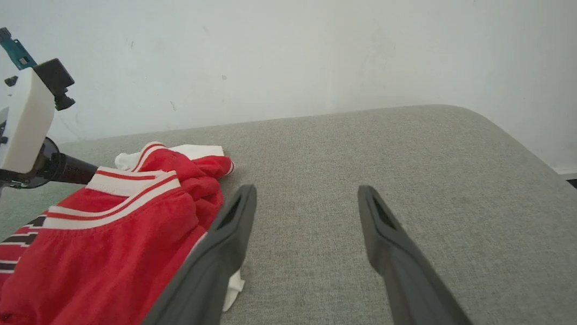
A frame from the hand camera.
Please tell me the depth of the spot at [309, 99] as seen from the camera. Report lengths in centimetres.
55.6 centimetres
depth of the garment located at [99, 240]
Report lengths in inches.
7.4 inches
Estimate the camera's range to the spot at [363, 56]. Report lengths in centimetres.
49.8 centimetres
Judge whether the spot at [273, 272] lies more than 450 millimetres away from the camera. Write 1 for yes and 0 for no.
0
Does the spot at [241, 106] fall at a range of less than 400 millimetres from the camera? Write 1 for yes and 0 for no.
0
